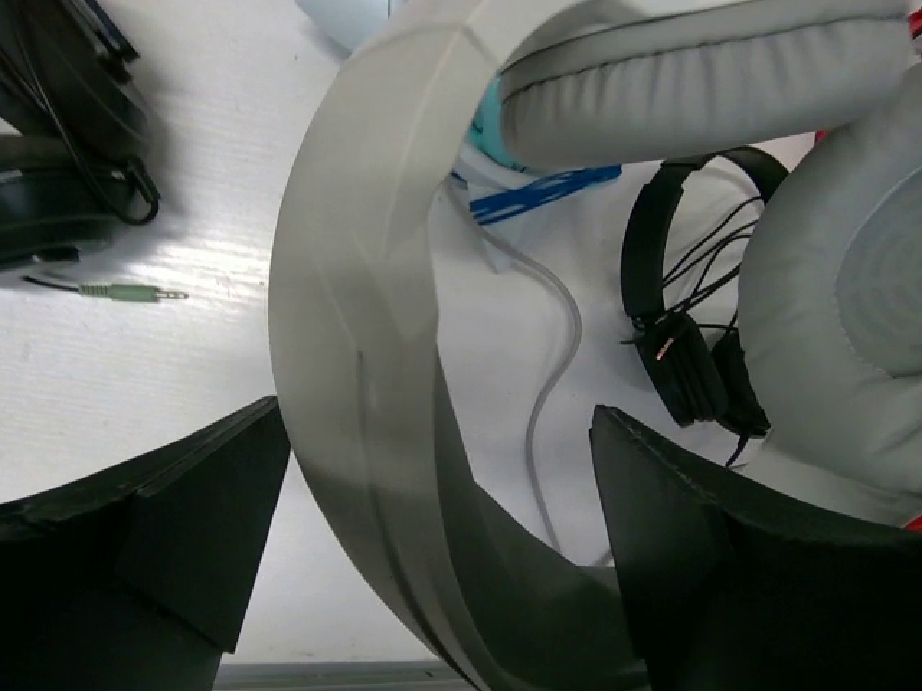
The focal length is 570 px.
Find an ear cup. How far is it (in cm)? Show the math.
Position in the image: (744, 418)
Edges: (716, 343), (749, 436)
Size in the image = √((749 − 716)² + (436 − 343)²) = 99 px
Physical size ≈ 6.3 cm
Distance from the camera = focal length × physical size ÷ size in the image = 570 × 6.3 ÷ 99 = 36.3 cm
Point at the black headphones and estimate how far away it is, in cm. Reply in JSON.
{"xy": [702, 385], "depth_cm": 31.4}
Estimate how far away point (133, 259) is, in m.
0.285
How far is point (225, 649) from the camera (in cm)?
11.8
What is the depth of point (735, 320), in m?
0.393
